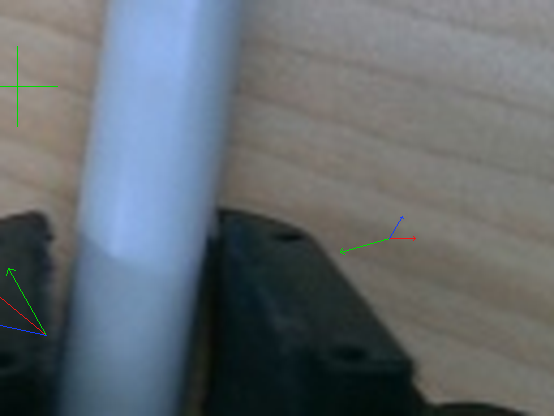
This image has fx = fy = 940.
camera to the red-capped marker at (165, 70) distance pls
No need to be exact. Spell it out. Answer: ten centimetres
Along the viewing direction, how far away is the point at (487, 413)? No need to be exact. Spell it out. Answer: seven centimetres
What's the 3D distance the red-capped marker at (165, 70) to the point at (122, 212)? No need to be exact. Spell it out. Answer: two centimetres
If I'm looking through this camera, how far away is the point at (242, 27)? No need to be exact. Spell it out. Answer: ten centimetres
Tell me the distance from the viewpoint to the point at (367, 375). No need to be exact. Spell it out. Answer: seven centimetres
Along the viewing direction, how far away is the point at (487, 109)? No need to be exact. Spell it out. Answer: twelve centimetres
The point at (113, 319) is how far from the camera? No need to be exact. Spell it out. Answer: eight centimetres
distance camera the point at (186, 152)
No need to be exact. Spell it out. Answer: eight centimetres
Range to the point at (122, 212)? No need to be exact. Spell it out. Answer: eight centimetres
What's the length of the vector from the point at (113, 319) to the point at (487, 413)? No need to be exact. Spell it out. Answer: three centimetres
